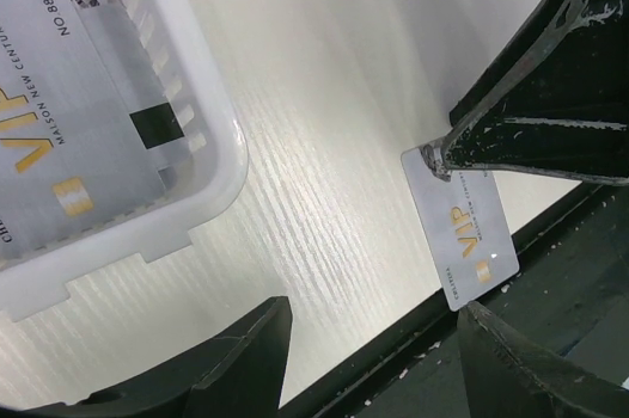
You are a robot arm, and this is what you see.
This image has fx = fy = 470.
Question: Advance the TCP 7 cm along its approach direction: would it remain short of the credit card at 462,215?
Answer: Yes.

Question: To center the gripper on the white slotted basket at 25,287, go left or right? Reply in plain English.
Answer: Compared with the jaws, the white slotted basket at 25,287 is off to the left.

Question: Hey, is the hand aimed at the credit card at 462,215 to within about 3 cm?
Answer: No.

